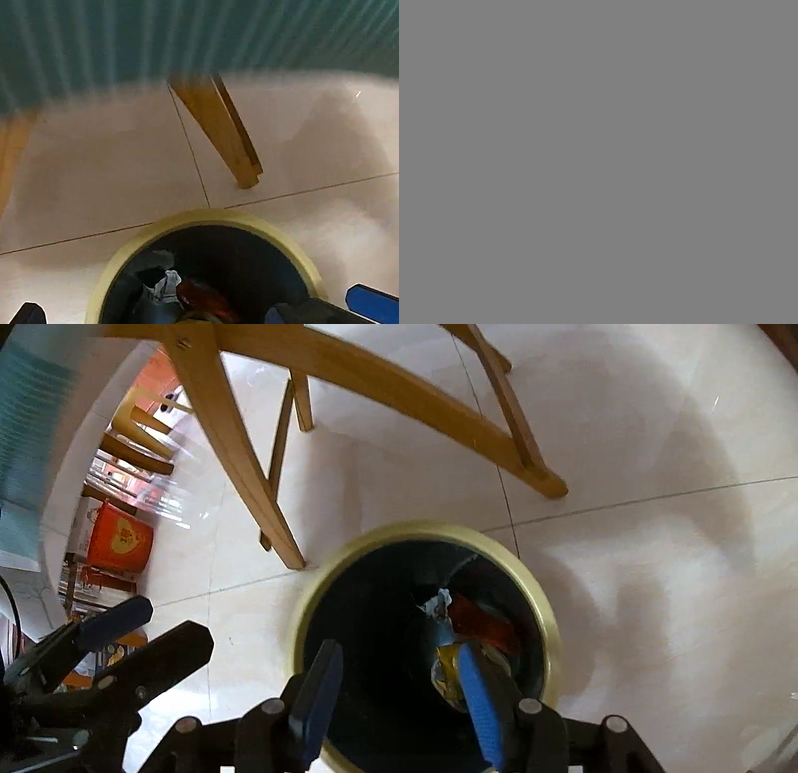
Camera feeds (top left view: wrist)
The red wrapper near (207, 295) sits 16.8 inches from the camera.
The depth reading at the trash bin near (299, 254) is 11.8 inches.
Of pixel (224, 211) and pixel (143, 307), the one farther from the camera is pixel (143, 307).
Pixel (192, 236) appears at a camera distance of 13.4 inches.
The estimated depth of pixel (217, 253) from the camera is 14.7 inches.
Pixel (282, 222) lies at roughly 22.7 inches from the camera.
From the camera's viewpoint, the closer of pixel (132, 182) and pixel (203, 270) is pixel (203, 270).
